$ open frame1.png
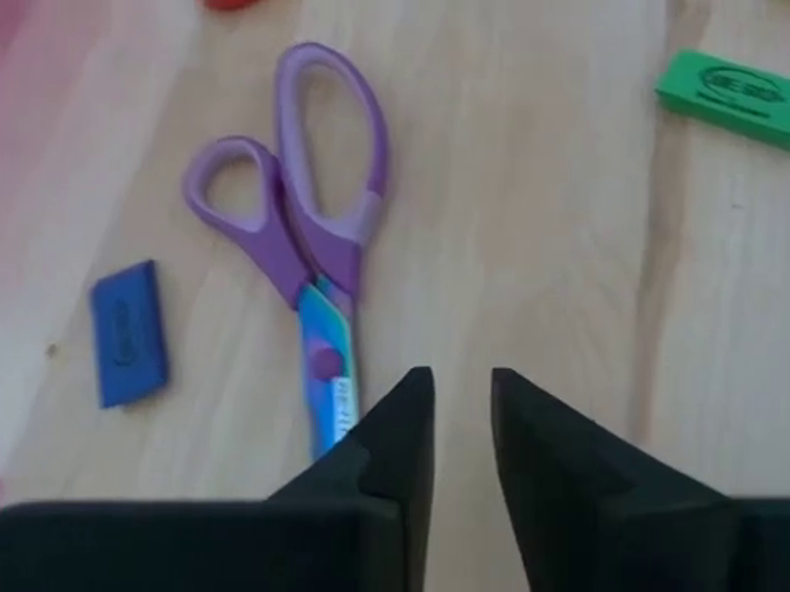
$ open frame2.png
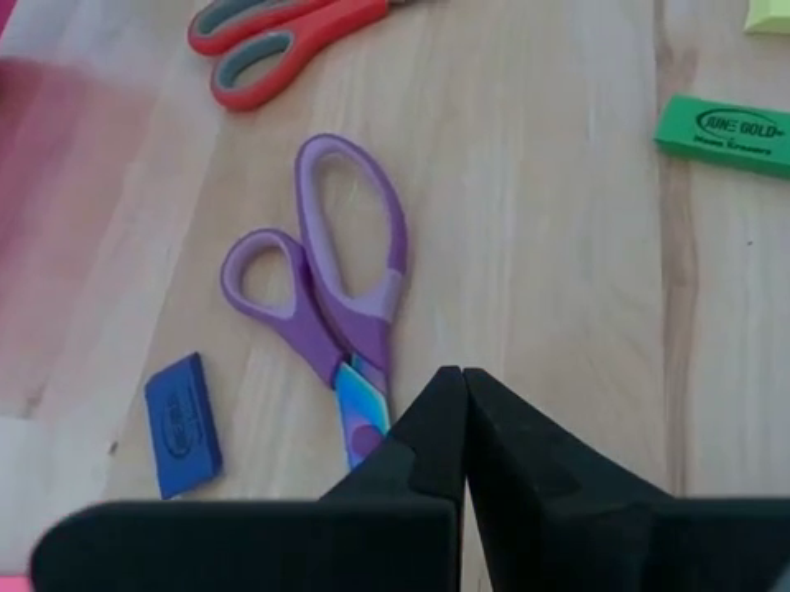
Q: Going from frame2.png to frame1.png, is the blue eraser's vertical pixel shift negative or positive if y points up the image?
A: Positive
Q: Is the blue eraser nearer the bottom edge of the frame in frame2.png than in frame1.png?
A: Yes
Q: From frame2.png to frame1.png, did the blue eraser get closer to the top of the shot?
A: Yes
